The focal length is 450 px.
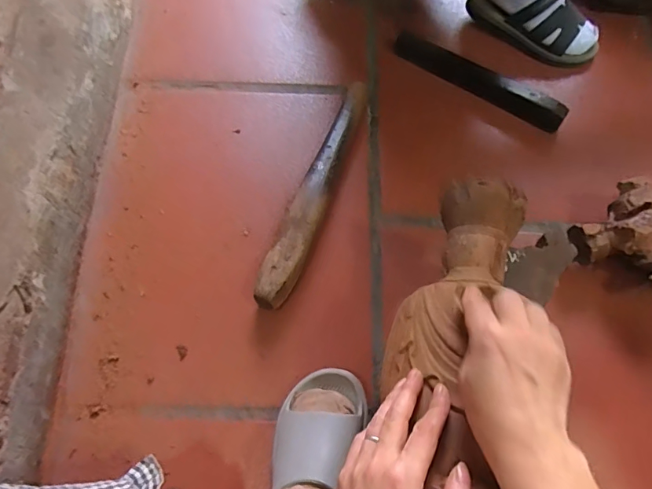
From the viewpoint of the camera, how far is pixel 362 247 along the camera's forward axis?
64.3 centimetres

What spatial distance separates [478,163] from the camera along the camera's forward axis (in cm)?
72.1

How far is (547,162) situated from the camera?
2.345 ft

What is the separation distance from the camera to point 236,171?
0.70 metres

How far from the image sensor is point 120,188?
687 mm

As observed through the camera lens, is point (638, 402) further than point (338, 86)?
No

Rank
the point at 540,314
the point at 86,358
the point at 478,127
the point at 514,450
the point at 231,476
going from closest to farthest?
the point at 514,450
the point at 540,314
the point at 231,476
the point at 86,358
the point at 478,127

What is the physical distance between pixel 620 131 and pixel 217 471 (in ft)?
2.52

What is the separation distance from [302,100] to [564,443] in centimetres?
63.0

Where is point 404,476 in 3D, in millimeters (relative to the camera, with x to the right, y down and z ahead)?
(54, 161, 318)

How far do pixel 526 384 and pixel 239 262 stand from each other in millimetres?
418

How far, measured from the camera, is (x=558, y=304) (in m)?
0.61

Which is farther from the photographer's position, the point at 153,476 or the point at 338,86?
the point at 338,86

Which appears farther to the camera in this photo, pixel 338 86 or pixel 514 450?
pixel 338 86

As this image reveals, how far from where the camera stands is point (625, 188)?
0.60 m

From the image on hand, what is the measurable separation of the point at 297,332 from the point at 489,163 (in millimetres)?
404

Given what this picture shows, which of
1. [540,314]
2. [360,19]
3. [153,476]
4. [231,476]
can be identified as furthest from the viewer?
[360,19]

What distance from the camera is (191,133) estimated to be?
0.72 metres

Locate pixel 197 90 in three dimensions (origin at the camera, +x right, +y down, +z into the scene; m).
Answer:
(-0.220, -0.263, 0.777)

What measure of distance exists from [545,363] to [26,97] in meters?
0.74

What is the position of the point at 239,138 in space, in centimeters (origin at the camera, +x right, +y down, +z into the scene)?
(-13.7, -16.8, 72.2)

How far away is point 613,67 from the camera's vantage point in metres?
0.80

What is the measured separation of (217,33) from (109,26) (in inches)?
7.23
